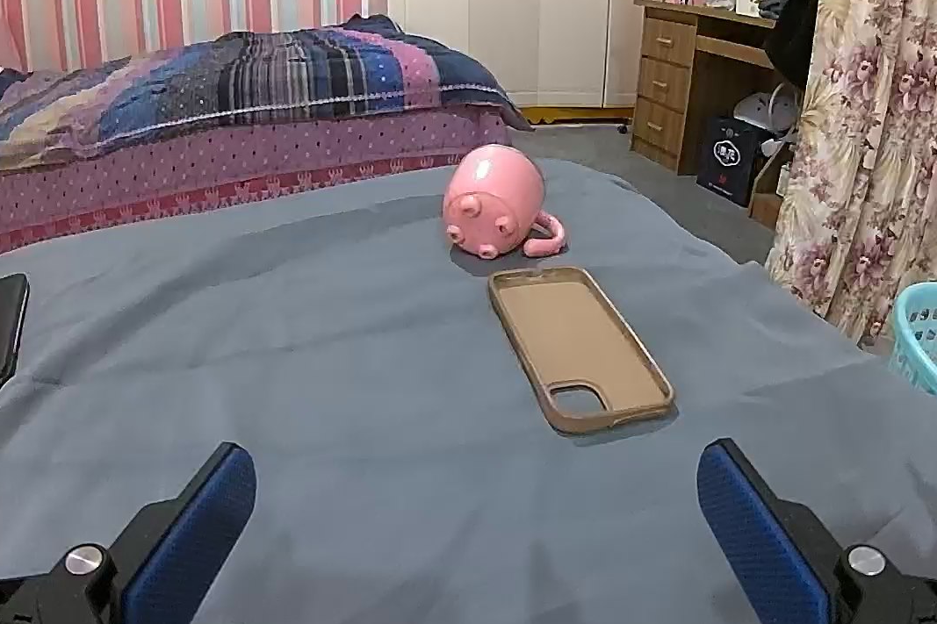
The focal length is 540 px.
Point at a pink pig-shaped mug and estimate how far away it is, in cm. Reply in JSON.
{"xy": [496, 204], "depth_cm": 40.4}
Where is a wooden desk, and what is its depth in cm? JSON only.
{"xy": [702, 81], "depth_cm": 198.5}
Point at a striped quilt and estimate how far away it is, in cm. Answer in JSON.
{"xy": [193, 107], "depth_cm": 109.1}
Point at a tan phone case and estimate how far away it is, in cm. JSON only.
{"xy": [577, 348], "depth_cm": 32.6}
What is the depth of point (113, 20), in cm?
229.6
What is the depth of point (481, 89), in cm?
124.9
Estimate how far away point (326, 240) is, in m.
0.435
